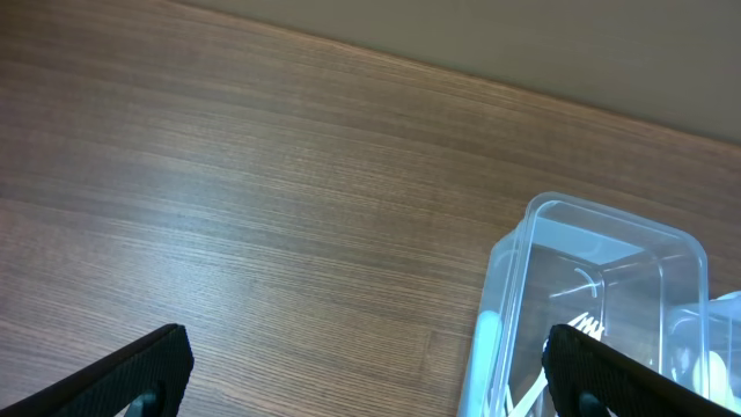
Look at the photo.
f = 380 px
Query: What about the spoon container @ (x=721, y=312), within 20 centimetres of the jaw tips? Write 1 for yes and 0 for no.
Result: 0
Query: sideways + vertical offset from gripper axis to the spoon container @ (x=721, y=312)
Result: Right by 32.0 centimetres; down by 16.0 centimetres
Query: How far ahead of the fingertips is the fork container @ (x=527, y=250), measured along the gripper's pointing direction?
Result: About 15.7 centimetres
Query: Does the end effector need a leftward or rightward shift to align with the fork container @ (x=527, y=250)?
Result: Right
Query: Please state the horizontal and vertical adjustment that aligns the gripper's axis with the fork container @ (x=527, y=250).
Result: Right by 11.2 centimetres; down by 7.2 centimetres
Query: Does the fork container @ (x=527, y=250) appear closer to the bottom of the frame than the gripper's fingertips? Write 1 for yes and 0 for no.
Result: 0
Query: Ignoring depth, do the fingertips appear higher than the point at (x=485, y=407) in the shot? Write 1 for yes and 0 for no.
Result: 1
